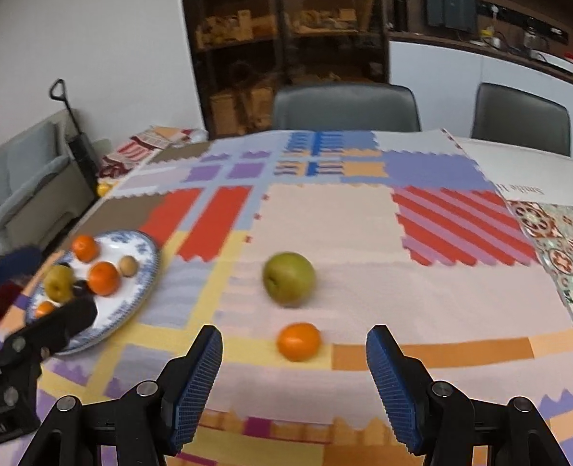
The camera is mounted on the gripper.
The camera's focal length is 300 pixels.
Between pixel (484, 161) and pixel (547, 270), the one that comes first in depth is pixel (547, 270).
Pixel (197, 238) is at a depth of 381 mm.
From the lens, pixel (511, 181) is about 430 mm away.
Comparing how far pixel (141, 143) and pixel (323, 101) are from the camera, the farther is pixel (141, 143).
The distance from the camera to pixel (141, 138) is 1521 mm.
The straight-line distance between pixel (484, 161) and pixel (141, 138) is 1661 mm.
